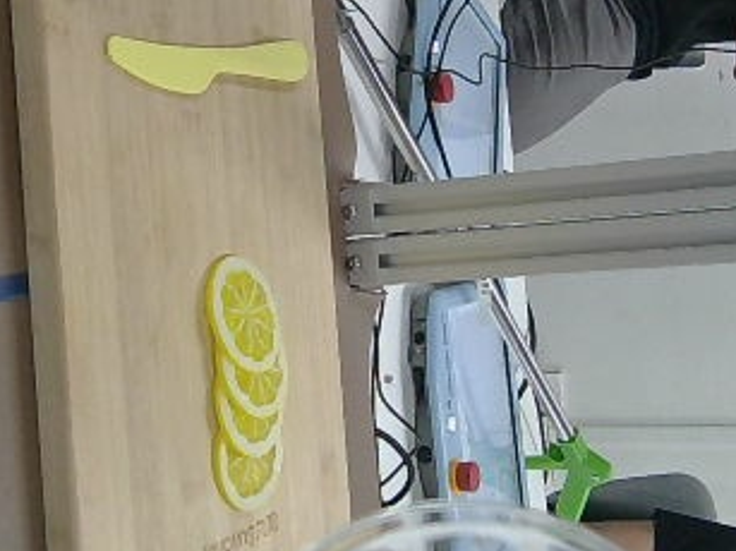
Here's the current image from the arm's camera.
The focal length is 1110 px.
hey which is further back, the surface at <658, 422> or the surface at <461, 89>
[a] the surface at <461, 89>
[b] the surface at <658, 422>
[b] the surface at <658, 422>
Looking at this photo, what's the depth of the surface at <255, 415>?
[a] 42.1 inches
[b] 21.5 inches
[b] 21.5 inches
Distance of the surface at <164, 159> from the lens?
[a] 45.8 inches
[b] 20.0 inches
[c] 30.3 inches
[b] 20.0 inches
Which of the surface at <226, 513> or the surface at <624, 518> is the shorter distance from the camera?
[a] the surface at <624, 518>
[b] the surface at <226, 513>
[b] the surface at <226, 513>
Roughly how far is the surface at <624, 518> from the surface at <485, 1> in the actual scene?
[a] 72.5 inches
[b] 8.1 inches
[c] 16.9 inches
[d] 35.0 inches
[d] 35.0 inches
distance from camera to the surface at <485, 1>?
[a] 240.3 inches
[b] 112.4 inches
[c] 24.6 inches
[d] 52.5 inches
[d] 52.5 inches
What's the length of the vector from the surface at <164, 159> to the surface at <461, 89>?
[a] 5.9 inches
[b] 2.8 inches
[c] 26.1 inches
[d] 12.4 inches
[c] 26.1 inches
